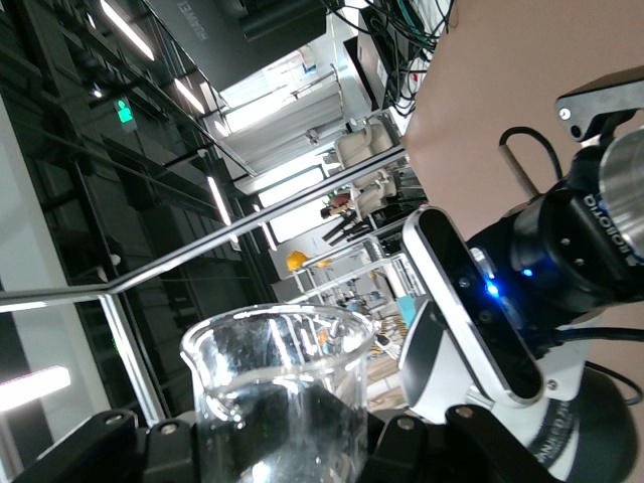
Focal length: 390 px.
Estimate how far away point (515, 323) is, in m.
0.226
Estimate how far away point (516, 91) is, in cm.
54.6
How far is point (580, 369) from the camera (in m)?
0.239
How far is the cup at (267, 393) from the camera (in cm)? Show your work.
Real span ≈ 5.1 cm
Endpoints: (194, 393), (365, 393)
Span in pixels = 365 - 194 = 171 px
Depth = focal length × real span / span in pixels = 390 × 5.1 / 171 = 11.6 cm
